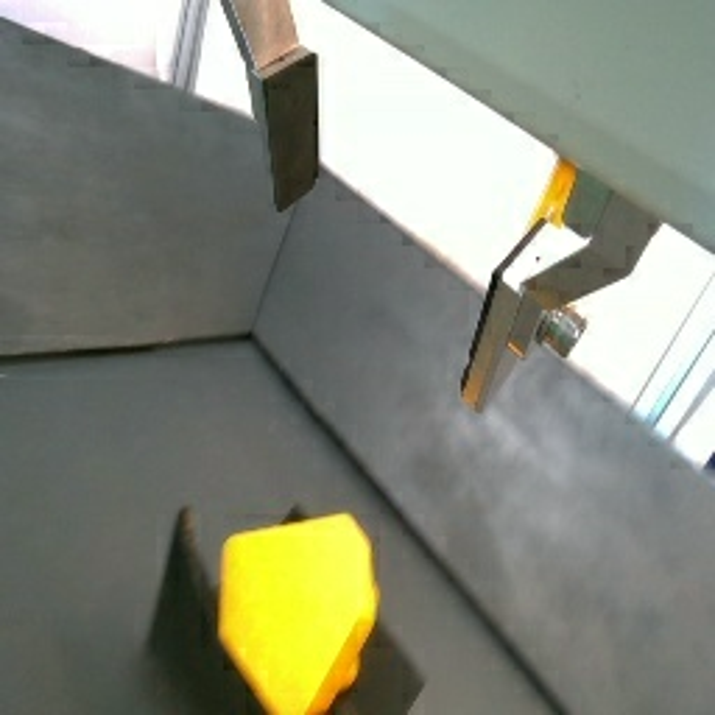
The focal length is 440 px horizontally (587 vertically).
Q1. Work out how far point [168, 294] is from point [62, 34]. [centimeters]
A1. Approximately 64.7 centimetres

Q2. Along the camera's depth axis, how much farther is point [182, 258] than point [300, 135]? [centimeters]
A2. Approximately 29.9 centimetres

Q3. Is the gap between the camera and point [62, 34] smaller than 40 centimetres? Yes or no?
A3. No

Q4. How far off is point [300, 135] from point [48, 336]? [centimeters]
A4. Approximately 30.5 centimetres

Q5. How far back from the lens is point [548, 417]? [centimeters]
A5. Approximately 41.7 centimetres

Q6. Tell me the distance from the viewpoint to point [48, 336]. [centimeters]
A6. Approximately 35.1 centimetres

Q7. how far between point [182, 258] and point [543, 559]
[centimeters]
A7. Approximately 40.2 centimetres

